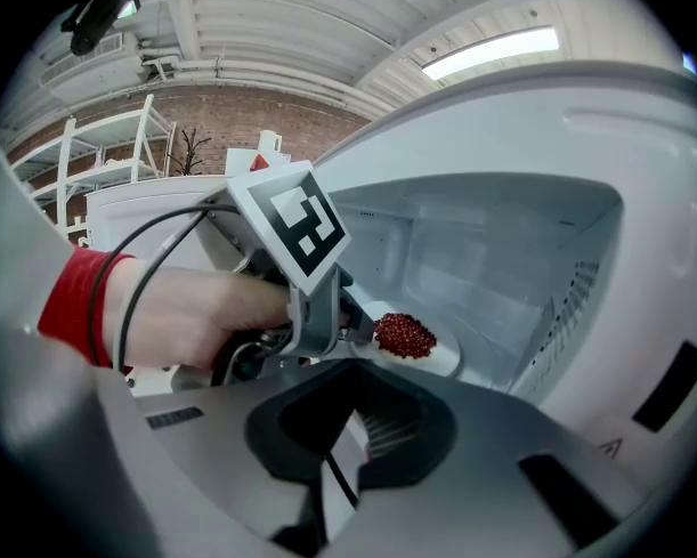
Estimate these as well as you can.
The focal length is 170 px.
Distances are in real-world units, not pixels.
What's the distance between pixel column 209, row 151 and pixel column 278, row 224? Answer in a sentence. The Euclidean distance from pixel column 209, row 151 to pixel column 278, row 224 measures 2191 millimetres.
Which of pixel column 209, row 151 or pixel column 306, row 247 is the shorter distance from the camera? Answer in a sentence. Of pixel column 209, row 151 and pixel column 306, row 247, the shallower in depth is pixel column 306, row 247.
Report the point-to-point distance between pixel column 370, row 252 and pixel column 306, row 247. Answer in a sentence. In the real scene, pixel column 370, row 252 and pixel column 306, row 247 are separated by 243 millimetres, point to point.
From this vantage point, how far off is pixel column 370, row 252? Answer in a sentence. Pixel column 370, row 252 has a depth from the camera of 330 millimetres.
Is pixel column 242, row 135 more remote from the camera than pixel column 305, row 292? Yes.
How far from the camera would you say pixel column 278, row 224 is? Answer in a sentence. The distance from the camera to pixel column 278, row 224 is 86 millimetres.
